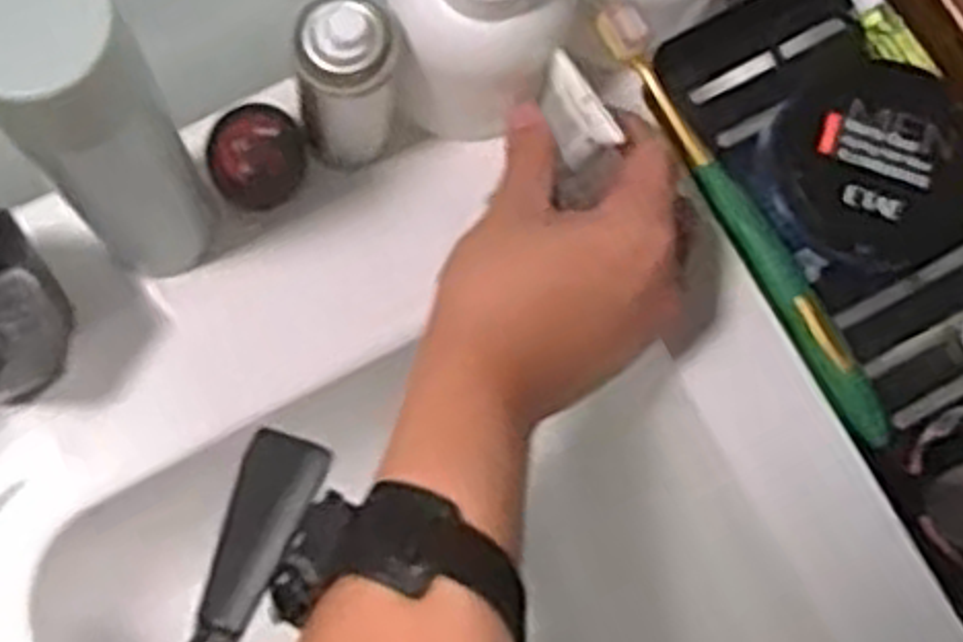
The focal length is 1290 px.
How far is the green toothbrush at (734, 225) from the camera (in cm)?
48.0
